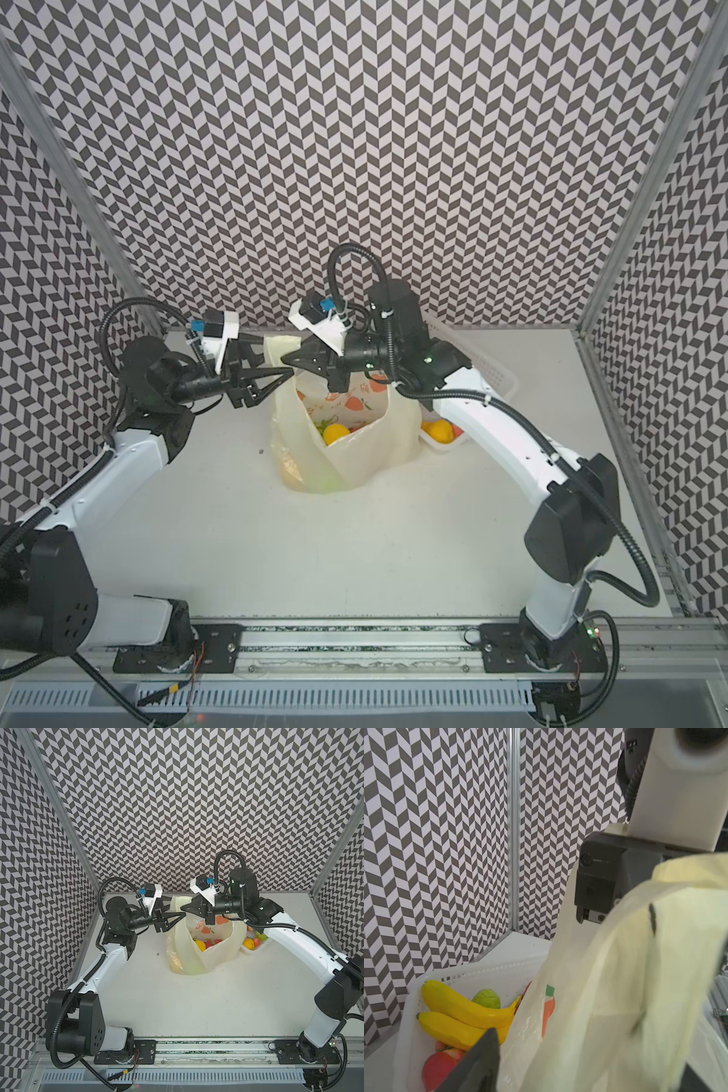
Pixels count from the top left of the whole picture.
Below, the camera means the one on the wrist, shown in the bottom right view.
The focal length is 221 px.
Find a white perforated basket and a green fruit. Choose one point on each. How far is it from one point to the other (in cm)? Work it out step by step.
White perforated basket: pixel (466, 973), depth ≈ 50.4 cm
Green fruit: pixel (487, 997), depth ≈ 47.9 cm
Difference in the image plane ≈ 7.1 cm
Depth difference = 50.4 - 47.9 = 2.5 cm
Distance = √(difference in the image plane² + depth difference²) = √(7.1² + 2.5²) = 7.5 cm
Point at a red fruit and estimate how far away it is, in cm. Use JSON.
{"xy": [438, 1068], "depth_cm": 34.0}
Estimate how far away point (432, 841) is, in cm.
50.8
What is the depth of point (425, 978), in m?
0.46
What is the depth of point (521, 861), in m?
0.84
